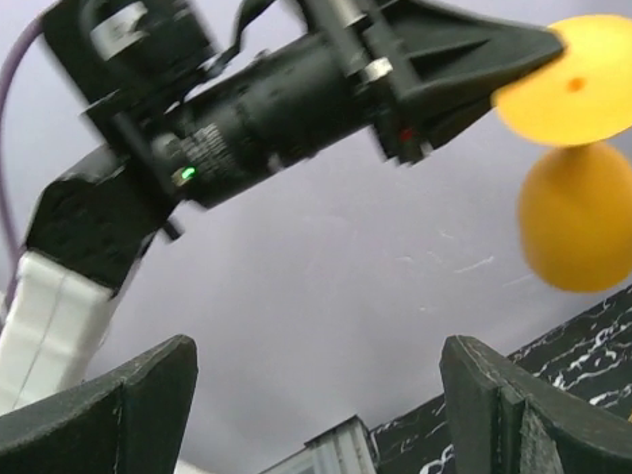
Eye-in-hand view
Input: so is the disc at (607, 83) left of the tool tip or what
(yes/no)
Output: no
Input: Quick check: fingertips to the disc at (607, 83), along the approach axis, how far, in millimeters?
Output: about 134 millimeters
